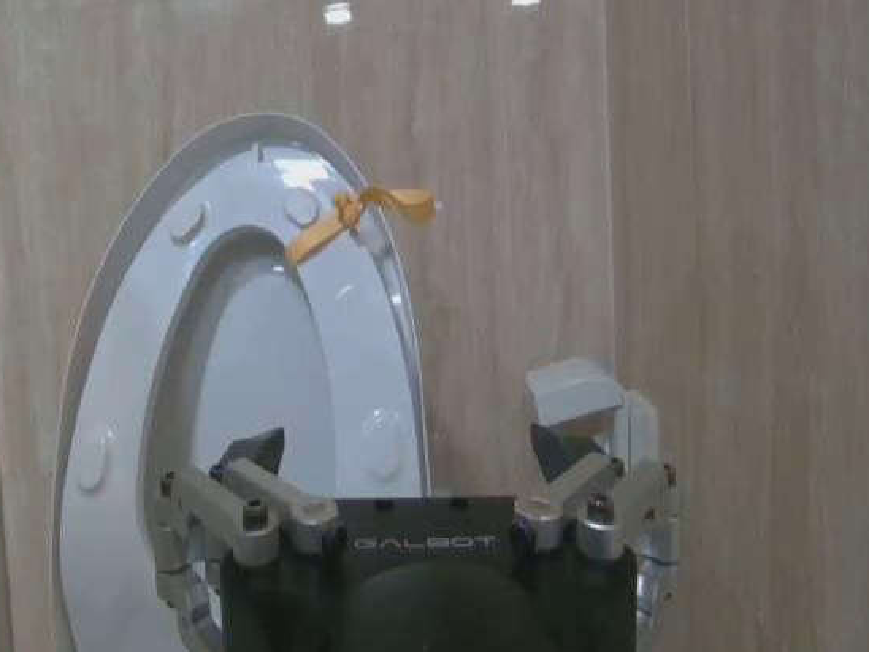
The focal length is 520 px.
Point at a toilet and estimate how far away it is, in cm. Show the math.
Pixel: (211, 345)
Endpoints: (65, 386), (419, 386)
Size in the image = 419 − 65 = 354 px
Actual size ≈ 35.8 cm
Depth = focal length × actual size / size in the image = 520 × 35.8 / 354 = 52.6 cm
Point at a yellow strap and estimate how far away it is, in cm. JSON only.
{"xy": [414, 202], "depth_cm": 50.1}
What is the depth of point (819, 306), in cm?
37.1
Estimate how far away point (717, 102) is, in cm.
49.3
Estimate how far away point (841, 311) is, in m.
0.352
